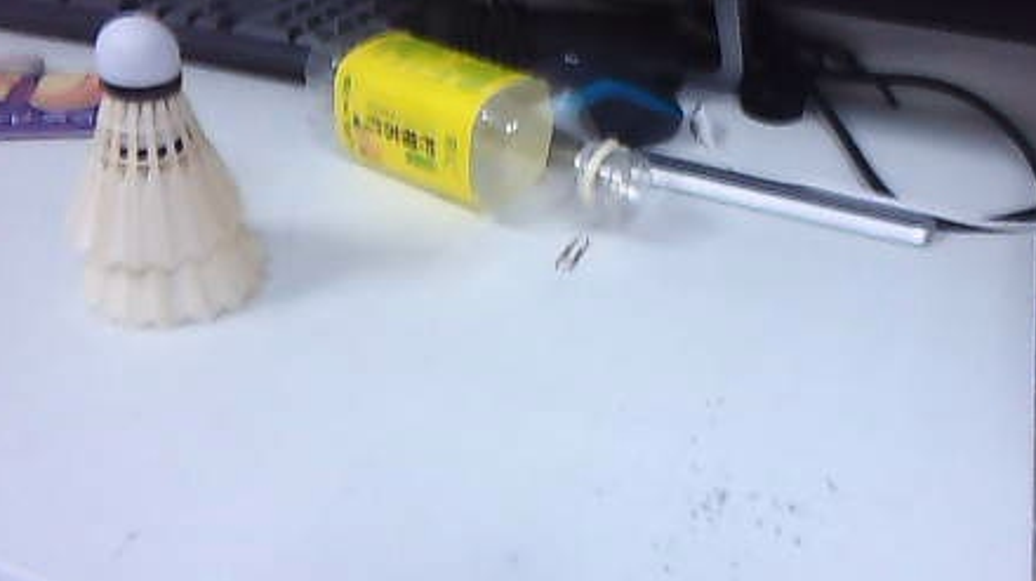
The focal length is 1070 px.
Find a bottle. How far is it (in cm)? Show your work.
Position in the image: (422, 111)
Edge pixels: (404, 177), (449, 49)
Size in the image = √((449 − 404)² + (177 − 49)²) = 136 px
True size ≈ 6.4 cm
Depth = focal length × true size ÷ size in the image = 1070 × 6.4 ÷ 136 = 50.4 cm
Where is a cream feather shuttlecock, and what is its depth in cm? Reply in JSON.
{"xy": [161, 234], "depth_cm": 39.0}
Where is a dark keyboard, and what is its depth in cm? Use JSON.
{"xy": [243, 12], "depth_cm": 61.8}
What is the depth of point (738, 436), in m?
0.372
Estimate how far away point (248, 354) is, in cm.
39.3
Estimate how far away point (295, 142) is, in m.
0.542
